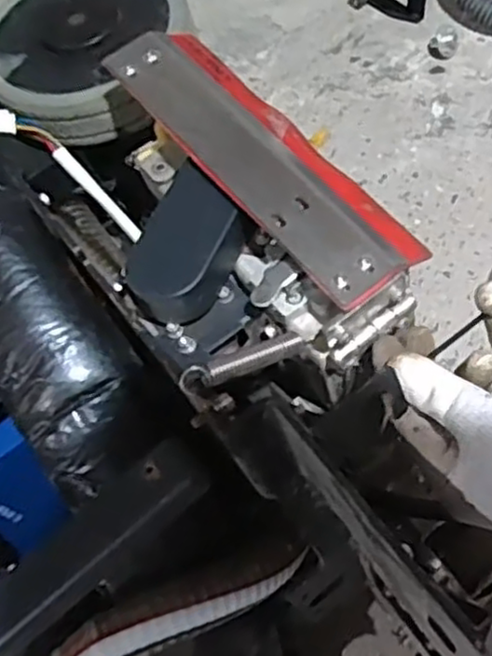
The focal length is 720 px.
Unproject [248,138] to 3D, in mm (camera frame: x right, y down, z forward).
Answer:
(3, -102, 396)

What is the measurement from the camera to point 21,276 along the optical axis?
37.8cm

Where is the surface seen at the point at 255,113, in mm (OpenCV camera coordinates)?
(8, -120, 410)

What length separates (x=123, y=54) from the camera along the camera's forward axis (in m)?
0.439

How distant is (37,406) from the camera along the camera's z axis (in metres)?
0.373

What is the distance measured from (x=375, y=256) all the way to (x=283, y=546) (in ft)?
0.575

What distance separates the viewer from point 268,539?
0.409m

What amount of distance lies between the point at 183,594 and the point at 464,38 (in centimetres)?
91.6

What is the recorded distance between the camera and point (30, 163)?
1.700 ft

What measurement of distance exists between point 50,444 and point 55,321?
6.0 centimetres

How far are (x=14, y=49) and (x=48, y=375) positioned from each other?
0.257 m

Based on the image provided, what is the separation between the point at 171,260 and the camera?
0.423m

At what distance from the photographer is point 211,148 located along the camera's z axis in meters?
0.396

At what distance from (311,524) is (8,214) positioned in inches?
9.35

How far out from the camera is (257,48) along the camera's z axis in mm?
1060

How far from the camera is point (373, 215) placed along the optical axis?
1.209ft

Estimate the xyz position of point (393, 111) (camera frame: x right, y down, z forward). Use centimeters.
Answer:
(20.3, -29.3, 96.3)
